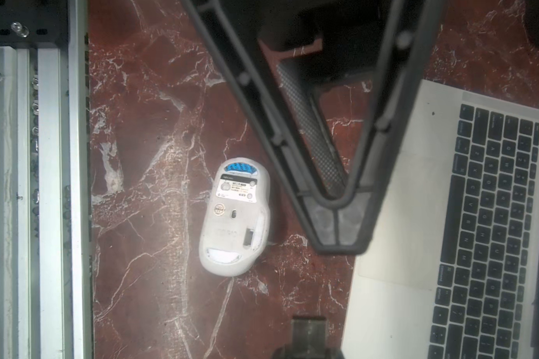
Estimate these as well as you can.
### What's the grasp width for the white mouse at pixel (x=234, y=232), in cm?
around 6.3 centimetres

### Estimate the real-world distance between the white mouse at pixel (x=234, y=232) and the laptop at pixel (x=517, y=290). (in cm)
around 31.5 centimetres

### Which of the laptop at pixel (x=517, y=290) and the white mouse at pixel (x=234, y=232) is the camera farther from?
the laptop

